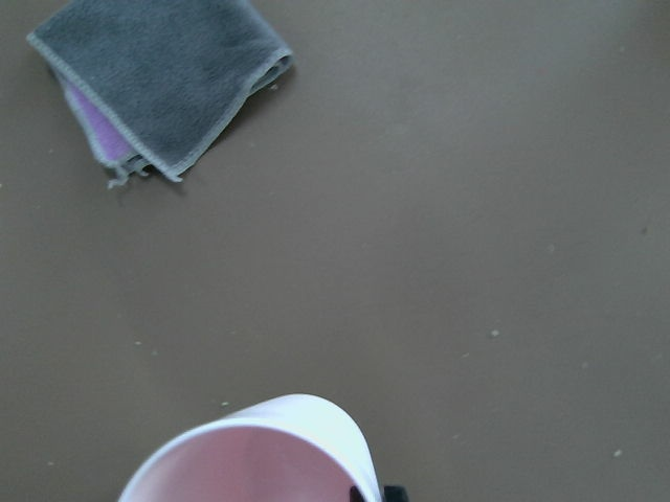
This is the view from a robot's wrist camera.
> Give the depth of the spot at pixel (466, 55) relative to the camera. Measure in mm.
The range from the camera to the spot at pixel (466, 55) is 274 mm.
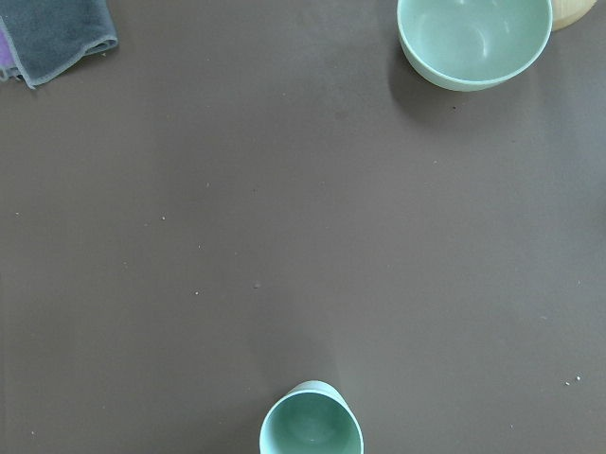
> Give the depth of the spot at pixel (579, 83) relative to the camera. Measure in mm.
The range from the camera to the spot at pixel (579, 83) is 428 mm.
